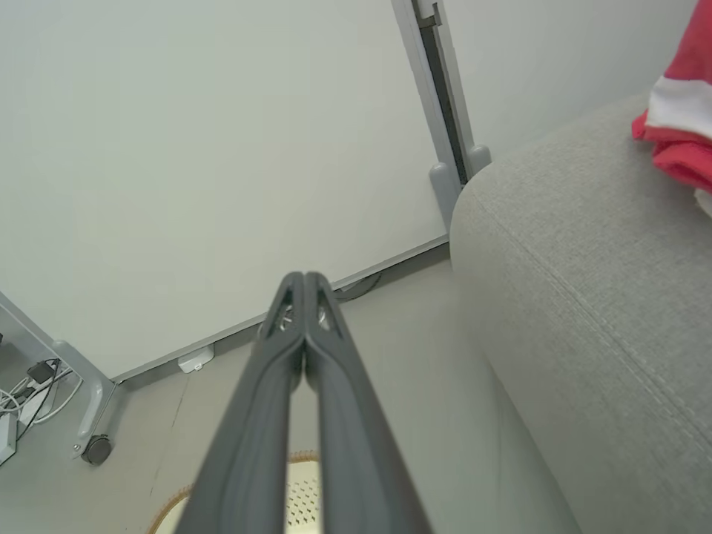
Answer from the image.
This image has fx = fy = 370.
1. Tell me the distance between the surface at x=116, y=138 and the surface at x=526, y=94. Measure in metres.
Around 0.751m
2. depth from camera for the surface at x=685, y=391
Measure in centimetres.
Around 19.6cm
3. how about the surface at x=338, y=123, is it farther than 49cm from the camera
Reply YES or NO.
YES
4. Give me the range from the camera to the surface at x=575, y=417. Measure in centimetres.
Around 26.5cm
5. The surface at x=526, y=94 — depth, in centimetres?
Around 70.0cm
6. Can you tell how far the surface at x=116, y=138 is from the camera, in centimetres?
Around 59.1cm
